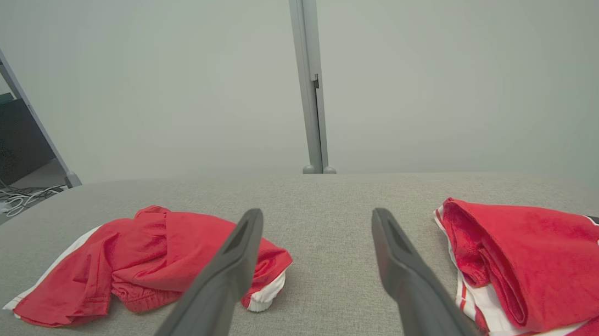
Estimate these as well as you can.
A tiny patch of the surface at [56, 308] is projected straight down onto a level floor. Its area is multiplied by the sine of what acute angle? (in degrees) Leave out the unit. 76
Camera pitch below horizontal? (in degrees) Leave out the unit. 26
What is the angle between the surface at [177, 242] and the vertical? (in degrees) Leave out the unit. 49
